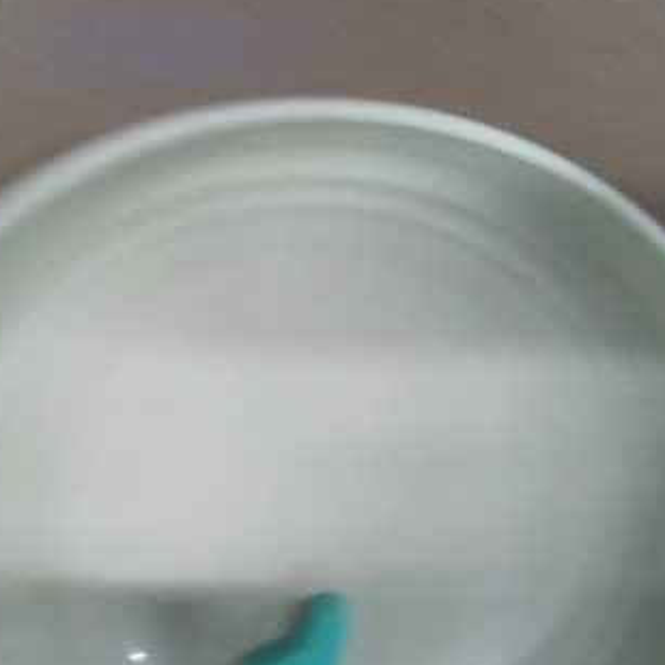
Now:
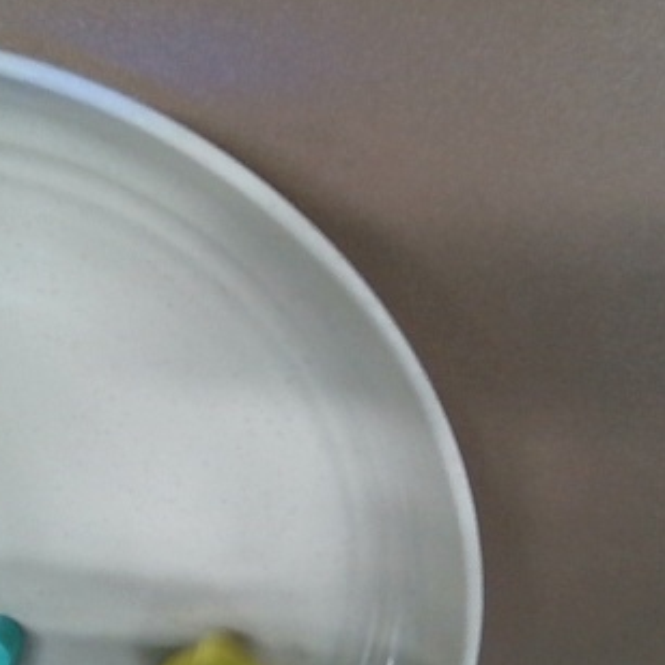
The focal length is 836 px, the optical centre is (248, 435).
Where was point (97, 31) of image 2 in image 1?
[396, 75]
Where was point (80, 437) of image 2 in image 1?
[394, 425]
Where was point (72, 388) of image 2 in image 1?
[386, 383]
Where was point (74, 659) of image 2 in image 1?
[389, 623]
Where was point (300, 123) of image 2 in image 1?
[571, 128]
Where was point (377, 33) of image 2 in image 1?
[635, 42]
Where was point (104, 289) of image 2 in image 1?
[415, 293]
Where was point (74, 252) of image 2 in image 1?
[390, 265]
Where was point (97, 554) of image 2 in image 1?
[410, 525]
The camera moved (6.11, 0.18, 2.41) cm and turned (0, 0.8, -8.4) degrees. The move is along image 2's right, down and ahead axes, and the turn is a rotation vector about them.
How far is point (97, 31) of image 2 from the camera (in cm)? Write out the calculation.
In image 1: (396, 75)
Lens distortion: small
Without the rotation = (396, 75) rotated by (0, -0.8, 8.4) degrees = (435, 101)
Parallax in x = 435 − 97 = 338 px
Pixels from centre = 435 − 248 = 187 px
Depth = (focal length × move right − pixels from centre × move ahead) ÷ parallax = (836 × 6.11 − 187 × 2.41) ÷ 338 = (5107.96 − 450.67) ÷ 338 = 4657.29 ÷ 338 = 13.8 cm
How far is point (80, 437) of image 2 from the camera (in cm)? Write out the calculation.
In image 1: (394, 425)
Lens distortion: small
Without the rotation = (394, 425) rotated by (0, -0.8, 8.4) degrees = (382, 446)
Parallax in x = 382 − 80 = 302 px
Pixels from centre = 382 − 248 = 134 px
Depth = (focal length × move right − pixels from centre × move ahead) ÷ parallax = (836 × 6.11 − 134 × 2.41) ÷ 302 = (5107.96 − 322.94) ÷ 302 = 4785.02 ÷ 302 = 15.8 cm
